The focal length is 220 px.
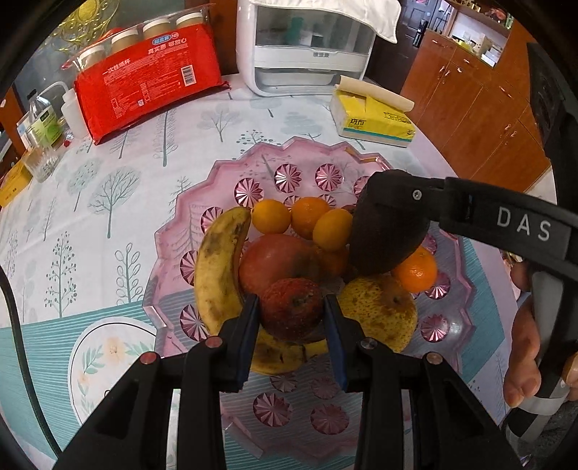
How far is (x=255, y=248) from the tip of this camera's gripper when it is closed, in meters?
0.05

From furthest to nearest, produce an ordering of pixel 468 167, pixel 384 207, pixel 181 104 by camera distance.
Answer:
pixel 468 167 > pixel 181 104 > pixel 384 207

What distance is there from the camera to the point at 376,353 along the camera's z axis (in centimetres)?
7.0

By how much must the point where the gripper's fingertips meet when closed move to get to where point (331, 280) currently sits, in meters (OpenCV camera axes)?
(0.037, -0.004, 0.056)

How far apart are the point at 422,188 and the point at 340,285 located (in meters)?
0.12

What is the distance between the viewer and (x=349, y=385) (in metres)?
0.06

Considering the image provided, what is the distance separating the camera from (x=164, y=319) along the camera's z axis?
0.12 m

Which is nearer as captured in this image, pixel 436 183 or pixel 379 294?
pixel 436 183

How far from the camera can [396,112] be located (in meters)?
0.30

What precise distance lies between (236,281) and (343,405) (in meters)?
0.13

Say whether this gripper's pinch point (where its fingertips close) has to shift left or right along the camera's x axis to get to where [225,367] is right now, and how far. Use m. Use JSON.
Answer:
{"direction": "left", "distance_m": 0.022}

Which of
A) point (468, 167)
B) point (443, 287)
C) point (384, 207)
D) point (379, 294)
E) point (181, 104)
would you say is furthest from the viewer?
point (468, 167)

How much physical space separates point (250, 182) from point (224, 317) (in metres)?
0.12

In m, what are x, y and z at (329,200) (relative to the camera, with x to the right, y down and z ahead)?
(0.044, -0.046, 0.226)

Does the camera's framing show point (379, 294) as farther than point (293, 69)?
No

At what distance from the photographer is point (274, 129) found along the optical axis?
1.031 feet

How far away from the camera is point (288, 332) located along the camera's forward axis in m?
0.10

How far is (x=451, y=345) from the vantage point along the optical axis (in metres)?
0.14

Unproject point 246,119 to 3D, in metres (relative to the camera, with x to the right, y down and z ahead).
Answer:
(-0.067, -0.208, 0.322)

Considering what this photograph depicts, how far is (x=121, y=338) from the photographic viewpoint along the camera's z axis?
16.4cm

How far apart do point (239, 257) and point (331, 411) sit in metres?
0.14

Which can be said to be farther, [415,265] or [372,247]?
[415,265]

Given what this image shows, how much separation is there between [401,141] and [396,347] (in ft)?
1.11

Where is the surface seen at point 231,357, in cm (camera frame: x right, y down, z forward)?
(-2.1, 4.2, 7.3)

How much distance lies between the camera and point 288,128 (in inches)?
12.53

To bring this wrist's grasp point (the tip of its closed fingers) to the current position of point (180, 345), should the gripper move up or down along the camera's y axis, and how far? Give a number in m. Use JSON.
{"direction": "down", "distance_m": 0.031}
